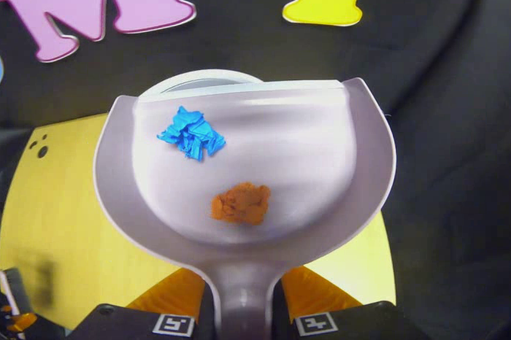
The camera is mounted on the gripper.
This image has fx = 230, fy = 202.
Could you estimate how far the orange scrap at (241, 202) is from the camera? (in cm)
15.0 cm
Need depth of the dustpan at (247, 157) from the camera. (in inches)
6.4 in
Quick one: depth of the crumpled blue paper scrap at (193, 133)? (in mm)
165 mm
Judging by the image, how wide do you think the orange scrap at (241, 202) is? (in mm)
36 mm
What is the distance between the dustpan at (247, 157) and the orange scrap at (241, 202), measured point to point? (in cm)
3.6 cm
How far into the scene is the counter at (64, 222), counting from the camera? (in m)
0.444 m
